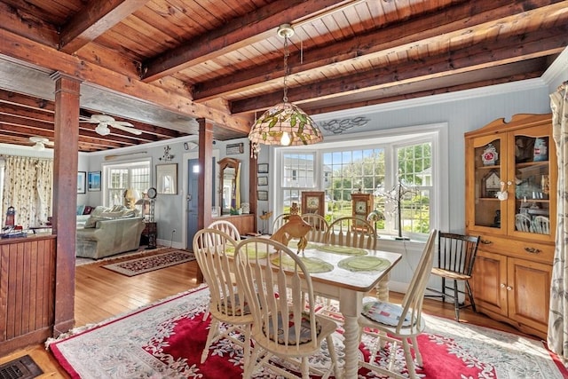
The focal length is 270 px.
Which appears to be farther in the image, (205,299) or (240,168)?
(240,168)

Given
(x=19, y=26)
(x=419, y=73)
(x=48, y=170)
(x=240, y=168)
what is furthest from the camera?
(x=48, y=170)

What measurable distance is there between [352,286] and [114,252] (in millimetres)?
5105

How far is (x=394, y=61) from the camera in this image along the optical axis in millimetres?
2801

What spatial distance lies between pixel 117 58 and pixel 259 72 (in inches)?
53.6

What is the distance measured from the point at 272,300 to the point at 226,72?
2.54 metres

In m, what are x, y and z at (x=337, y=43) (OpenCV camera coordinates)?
(0.47, -1.28, 2.40)

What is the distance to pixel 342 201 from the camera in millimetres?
4078

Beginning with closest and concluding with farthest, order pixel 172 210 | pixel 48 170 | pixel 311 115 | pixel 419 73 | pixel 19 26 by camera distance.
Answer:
1. pixel 19 26
2. pixel 419 73
3. pixel 311 115
4. pixel 172 210
5. pixel 48 170

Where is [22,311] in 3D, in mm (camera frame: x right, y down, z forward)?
(-2032, 945, 2137)

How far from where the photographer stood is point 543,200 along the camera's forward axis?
236 centimetres

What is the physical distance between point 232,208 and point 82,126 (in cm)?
307

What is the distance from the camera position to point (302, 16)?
176cm

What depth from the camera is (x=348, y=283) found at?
5.11 feet

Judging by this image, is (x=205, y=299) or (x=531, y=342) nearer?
(x=531, y=342)

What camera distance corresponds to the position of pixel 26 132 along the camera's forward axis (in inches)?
217

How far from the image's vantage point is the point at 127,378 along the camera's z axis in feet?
5.86

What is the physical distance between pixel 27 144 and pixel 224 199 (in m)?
5.68

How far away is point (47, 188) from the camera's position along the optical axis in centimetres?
736

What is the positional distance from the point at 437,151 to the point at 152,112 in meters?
3.50

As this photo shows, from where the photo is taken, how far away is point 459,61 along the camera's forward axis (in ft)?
8.37

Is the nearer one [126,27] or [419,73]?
[126,27]

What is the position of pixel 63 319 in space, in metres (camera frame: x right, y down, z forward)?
(-1.87, 1.10, 2.32)
